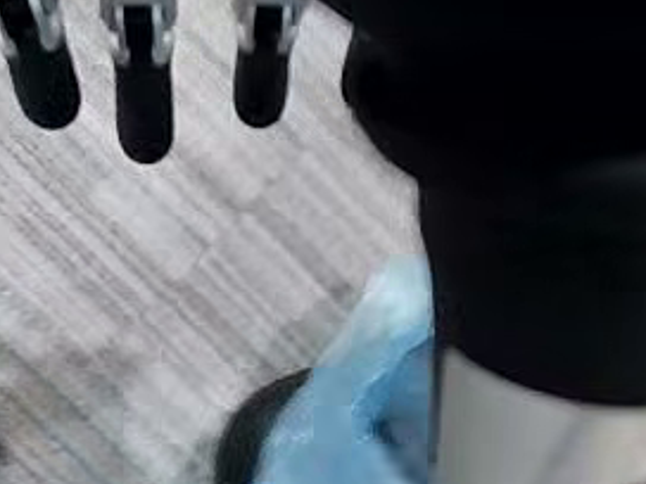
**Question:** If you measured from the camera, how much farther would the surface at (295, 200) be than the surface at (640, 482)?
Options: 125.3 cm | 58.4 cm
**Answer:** 58.4 cm

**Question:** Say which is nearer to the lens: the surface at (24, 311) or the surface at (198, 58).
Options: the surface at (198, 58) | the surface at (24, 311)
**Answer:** the surface at (24, 311)

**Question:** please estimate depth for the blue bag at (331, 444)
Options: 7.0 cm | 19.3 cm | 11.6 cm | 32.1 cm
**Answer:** 32.1 cm

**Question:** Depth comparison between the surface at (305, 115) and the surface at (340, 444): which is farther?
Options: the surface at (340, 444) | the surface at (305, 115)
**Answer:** the surface at (305, 115)

